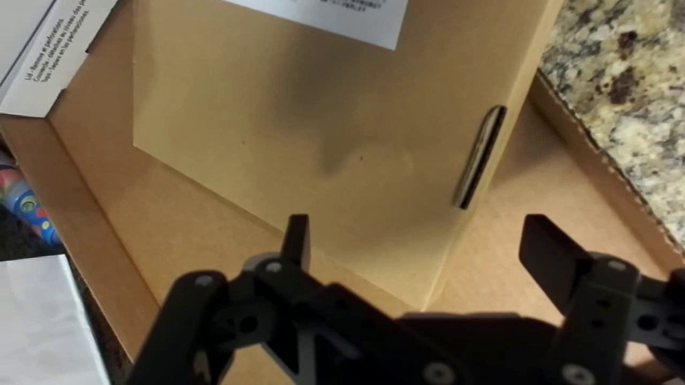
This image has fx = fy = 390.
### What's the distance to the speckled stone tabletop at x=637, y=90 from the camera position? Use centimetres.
18.5 cm

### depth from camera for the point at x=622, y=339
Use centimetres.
8.2 cm

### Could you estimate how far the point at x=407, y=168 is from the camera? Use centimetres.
17.4 cm

